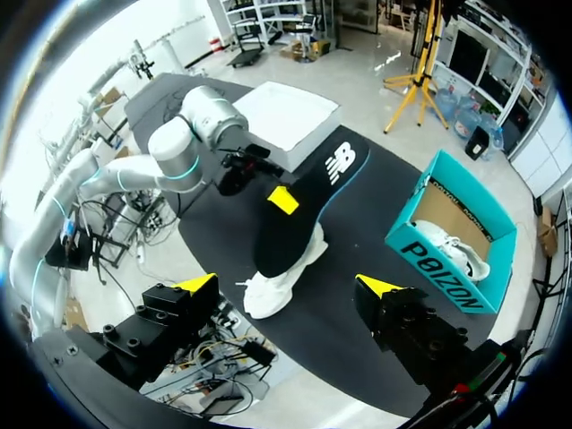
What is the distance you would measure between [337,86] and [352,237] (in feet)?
7.349

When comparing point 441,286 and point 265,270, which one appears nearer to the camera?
point 265,270

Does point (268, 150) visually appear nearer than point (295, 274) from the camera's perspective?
Yes

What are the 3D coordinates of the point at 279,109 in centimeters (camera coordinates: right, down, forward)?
(-3.0, -45.2, 73.2)

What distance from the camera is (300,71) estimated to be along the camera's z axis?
220.6cm

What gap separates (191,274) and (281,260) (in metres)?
1.374

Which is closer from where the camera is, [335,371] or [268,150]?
[268,150]

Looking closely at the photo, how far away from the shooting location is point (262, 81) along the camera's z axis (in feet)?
7.391

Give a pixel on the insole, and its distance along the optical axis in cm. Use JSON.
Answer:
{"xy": [299, 210], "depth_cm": 27.2}

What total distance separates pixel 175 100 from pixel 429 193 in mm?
1533

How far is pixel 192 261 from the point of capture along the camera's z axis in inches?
54.68

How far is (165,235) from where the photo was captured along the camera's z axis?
1.522 m

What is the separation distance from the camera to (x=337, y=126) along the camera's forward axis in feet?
2.113

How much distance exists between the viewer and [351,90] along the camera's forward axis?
1856 millimetres

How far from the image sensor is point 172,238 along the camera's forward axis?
4.903 ft

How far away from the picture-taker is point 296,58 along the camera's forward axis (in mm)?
2334

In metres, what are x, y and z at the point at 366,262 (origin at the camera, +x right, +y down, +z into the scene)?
(0.214, 0.130, 0.464)

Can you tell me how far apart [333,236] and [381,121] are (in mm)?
1709
